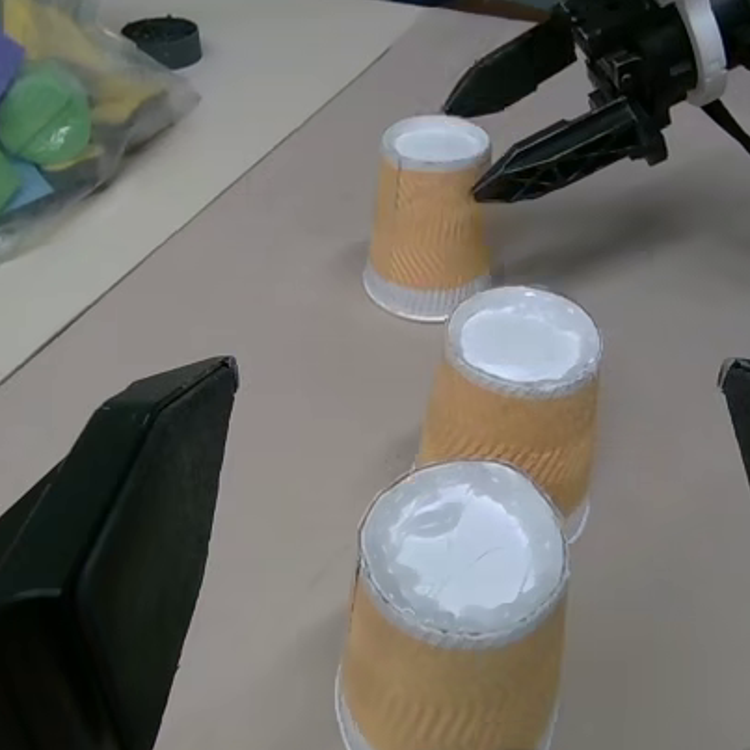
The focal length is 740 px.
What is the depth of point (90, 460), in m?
0.070
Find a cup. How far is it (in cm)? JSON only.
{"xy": [455, 646], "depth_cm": 16.4}
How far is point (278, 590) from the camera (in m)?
0.252
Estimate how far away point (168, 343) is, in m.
0.347
